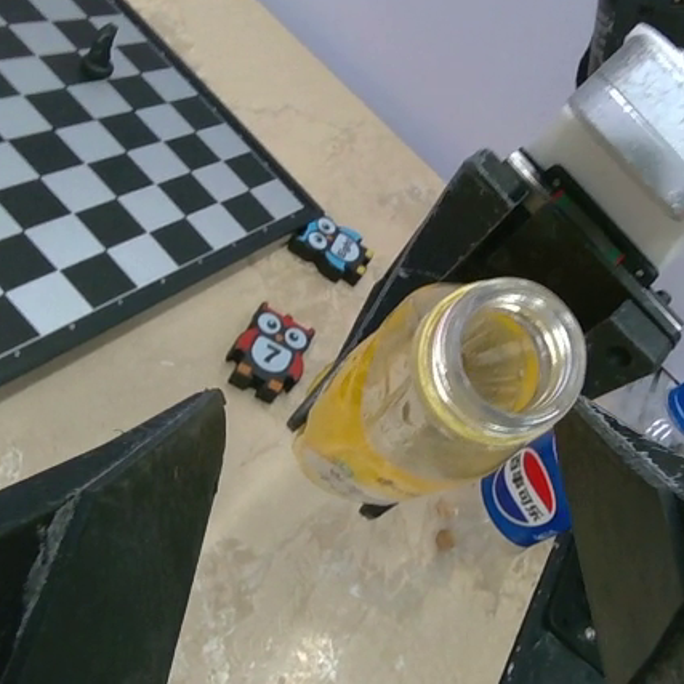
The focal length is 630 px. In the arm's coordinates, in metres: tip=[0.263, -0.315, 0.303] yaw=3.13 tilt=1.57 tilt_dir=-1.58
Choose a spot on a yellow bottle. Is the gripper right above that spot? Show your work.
Yellow bottle: pixel (473, 351)
Where the gripper would land: (387, 407)
Gap right in the picture ≈ 0.001 m
Gap up in the picture ≈ -0.005 m (measured parallel to the ground, though from here the point appears above the landing spot)
Picture right, in the arm's axes = (cos(yaw), sin(yaw)) = (cos(3.13), sin(3.13)) = (-1.000, 0.012)
Picture up, in the arm's axes = (-sin(yaw), cos(yaw)) = (-0.012, -1.000)
Move = gap right · picture right + gap up · picture up = 0.001 · (-1.000, 0.012) + (-0.005) · (-0.012, -1.000) = (-0.001, 0.005) m
Target = tip + move = (0.263, -0.315) + (-0.001, 0.005) = (0.262, -0.310) m
Length of the move = √((-0.001)² + 0.005²) = 0.005 m
Lined up (within 0.02 m)? 0.005 < 0.02, so yes
